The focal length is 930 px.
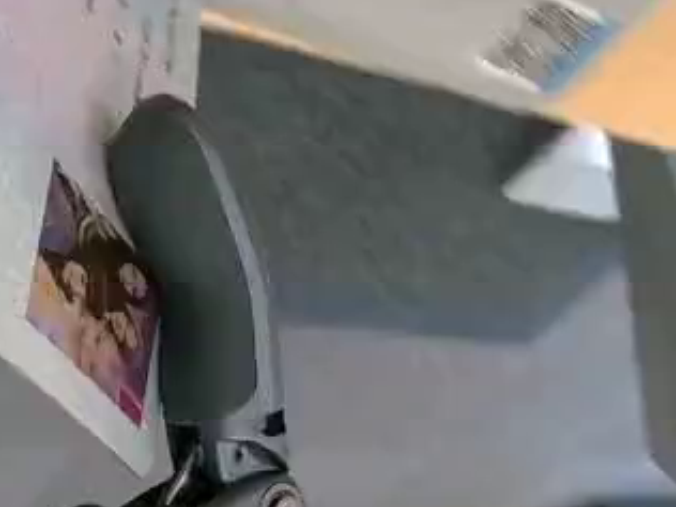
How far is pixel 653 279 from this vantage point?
4.261 ft

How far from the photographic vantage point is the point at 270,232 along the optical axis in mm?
1447

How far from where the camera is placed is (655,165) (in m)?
1.339

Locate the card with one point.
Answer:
(28, 140)

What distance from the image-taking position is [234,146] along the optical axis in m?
1.284

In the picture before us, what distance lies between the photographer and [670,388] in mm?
1246
